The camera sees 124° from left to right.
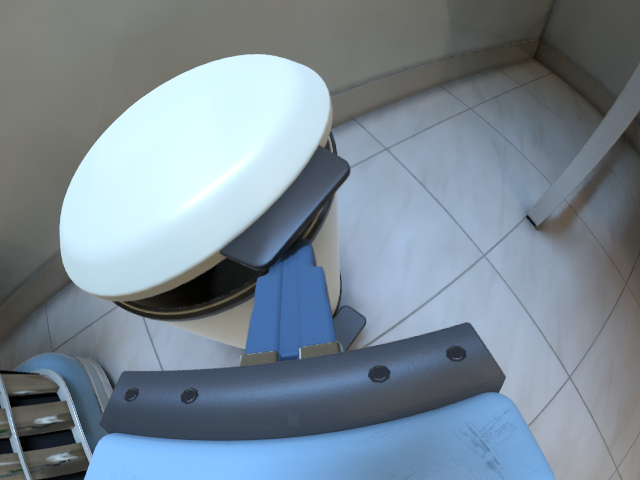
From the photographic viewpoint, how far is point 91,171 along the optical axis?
157mm

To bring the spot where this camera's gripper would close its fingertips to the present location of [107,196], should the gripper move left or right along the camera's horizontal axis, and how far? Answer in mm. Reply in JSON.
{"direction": "left", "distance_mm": 110}

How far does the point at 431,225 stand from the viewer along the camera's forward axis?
57.2cm

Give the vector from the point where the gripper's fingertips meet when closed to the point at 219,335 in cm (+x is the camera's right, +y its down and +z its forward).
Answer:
(-8.0, 7.5, 10.0)

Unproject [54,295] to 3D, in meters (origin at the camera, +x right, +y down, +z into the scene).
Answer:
(-0.715, 0.149, 0.560)

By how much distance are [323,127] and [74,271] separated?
179 mm

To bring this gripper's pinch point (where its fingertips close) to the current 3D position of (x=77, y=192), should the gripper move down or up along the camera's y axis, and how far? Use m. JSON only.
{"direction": "up", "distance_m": 0.046}

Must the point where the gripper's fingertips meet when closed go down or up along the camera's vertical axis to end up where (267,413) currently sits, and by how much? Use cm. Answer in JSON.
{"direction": "down", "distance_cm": 2.2}

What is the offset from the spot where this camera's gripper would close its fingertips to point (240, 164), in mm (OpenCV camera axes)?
(-26, -49, -18)

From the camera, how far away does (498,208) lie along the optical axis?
57.8 centimetres

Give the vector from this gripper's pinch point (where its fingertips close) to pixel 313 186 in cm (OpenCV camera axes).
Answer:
(0.9, -3.8, -1.4)

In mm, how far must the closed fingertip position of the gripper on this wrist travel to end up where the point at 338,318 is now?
335

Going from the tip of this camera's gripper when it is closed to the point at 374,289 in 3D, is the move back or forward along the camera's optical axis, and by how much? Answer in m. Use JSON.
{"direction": "forward", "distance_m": 0.373}

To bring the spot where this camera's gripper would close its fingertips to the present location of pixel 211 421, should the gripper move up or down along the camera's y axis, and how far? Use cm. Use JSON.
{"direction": "down", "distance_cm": 2.5}

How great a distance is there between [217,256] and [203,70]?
15.9cm

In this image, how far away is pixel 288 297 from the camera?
0.104 meters

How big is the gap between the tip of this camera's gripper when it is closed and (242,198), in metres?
0.044

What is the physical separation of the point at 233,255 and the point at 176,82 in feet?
0.533

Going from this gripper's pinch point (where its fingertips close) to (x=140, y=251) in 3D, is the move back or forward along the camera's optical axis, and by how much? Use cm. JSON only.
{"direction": "back", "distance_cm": 2.7}

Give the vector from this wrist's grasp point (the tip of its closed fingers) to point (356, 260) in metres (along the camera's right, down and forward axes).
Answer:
(0.081, 0.026, 0.400)
